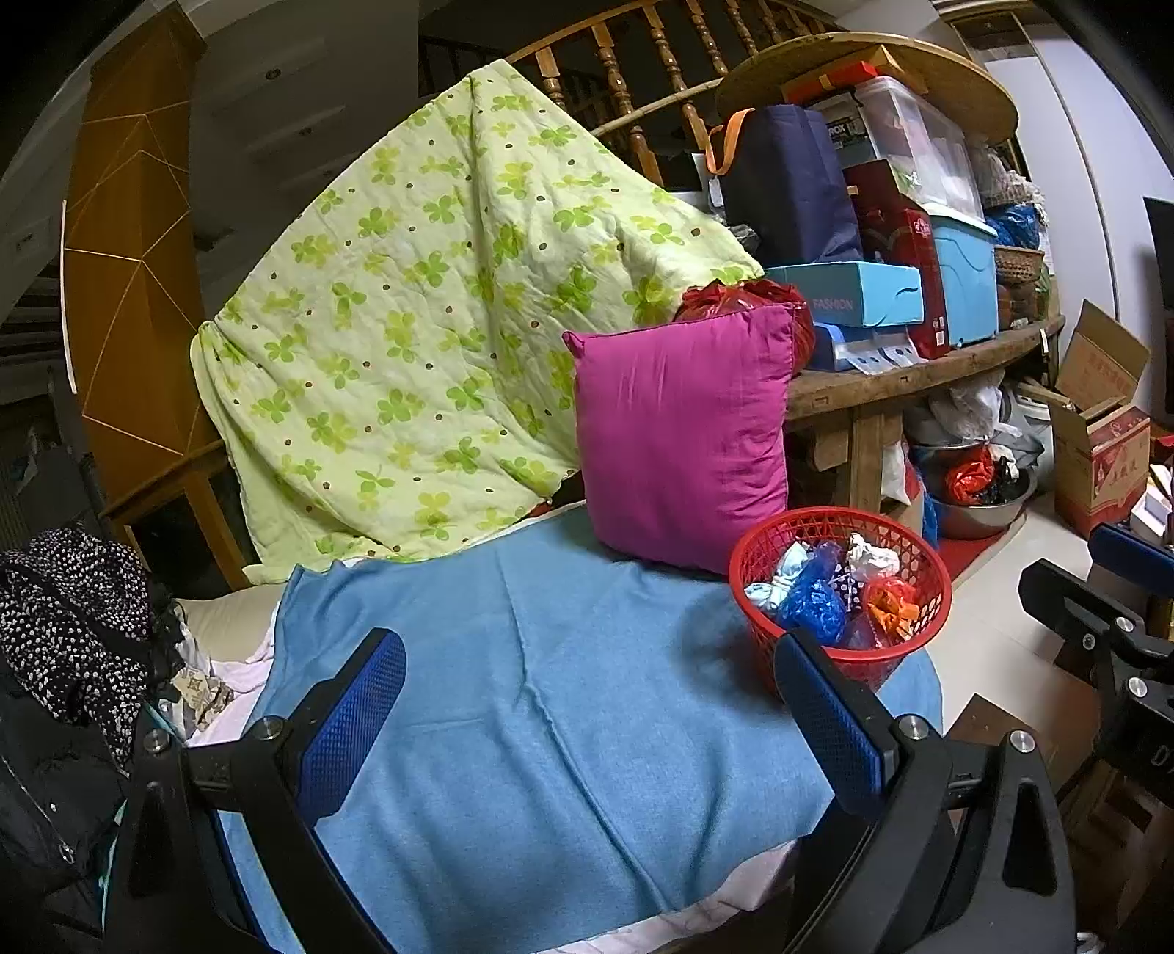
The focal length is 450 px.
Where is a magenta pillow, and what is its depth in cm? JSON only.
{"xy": [678, 434], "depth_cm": 56.3}
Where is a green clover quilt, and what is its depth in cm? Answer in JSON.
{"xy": [439, 315], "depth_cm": 109.1}
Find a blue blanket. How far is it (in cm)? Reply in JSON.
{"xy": [557, 682], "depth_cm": 51.5}
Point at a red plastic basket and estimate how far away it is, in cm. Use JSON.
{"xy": [767, 547], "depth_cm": 48.9}
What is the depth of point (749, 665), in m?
0.47
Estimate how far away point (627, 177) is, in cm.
83.7
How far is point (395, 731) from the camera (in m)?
0.50
